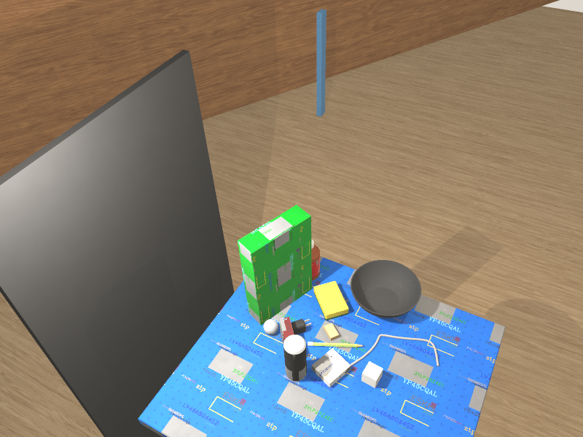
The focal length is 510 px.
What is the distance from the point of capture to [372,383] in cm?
123.0

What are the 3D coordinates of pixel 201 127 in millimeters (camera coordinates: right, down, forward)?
(-254, -256, 1438)

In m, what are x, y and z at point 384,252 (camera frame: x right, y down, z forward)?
(0.483, 0.176, 2.648)

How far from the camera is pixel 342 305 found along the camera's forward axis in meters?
1.382

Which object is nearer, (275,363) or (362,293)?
(275,363)

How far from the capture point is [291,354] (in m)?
1.168

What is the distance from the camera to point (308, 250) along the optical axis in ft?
4.368

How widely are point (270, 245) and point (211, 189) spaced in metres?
0.463

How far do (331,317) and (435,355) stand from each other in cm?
28.1

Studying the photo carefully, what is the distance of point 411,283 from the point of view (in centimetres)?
141.3

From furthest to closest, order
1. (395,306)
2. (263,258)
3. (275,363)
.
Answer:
1. (395,306)
2. (275,363)
3. (263,258)

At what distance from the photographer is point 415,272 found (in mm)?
2548

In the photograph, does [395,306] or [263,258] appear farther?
[395,306]

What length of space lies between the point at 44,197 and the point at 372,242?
1.922 m

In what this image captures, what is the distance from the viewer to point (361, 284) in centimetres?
143.6

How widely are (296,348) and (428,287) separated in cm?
146.1

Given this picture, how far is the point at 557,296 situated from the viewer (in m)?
2.413

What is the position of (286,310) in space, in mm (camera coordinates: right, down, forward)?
(-13, 255, 1410)

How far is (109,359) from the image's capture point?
4.601ft

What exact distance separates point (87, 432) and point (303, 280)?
4.107 feet

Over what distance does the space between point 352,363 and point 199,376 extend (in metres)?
0.386

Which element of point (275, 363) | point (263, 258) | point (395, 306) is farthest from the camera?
point (395, 306)
